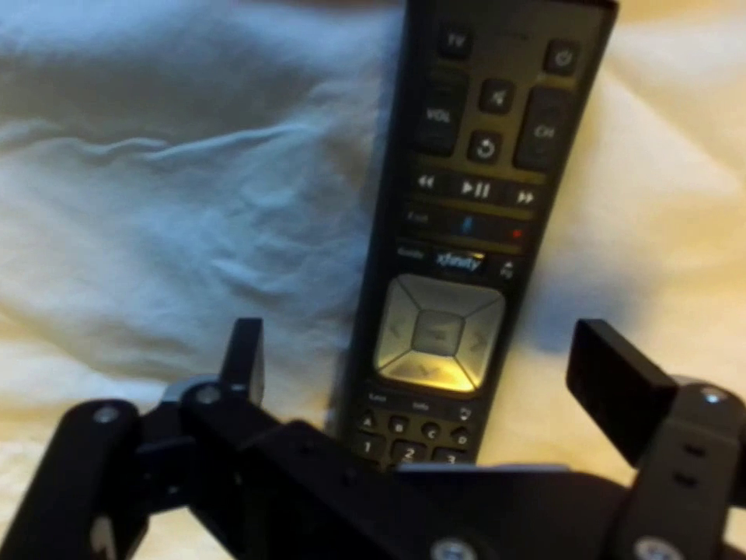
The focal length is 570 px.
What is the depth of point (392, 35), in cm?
16.1
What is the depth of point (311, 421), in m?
0.197
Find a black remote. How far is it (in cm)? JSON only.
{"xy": [500, 55], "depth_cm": 14.1}
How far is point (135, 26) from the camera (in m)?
0.164
